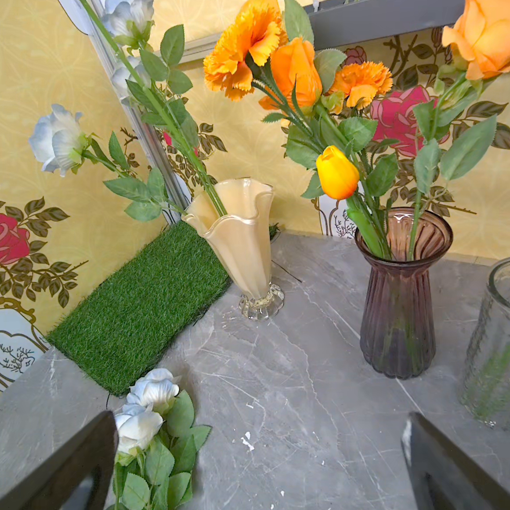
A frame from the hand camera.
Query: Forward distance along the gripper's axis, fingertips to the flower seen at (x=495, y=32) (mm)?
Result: 215mm or so.
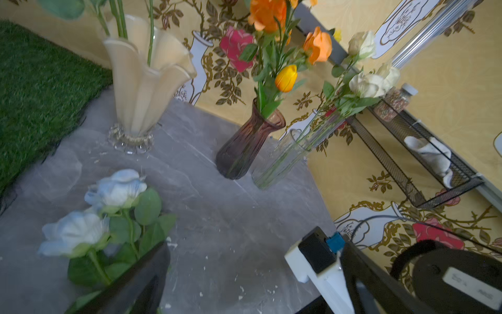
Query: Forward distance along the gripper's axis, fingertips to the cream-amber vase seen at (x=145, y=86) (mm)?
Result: 235mm or so.
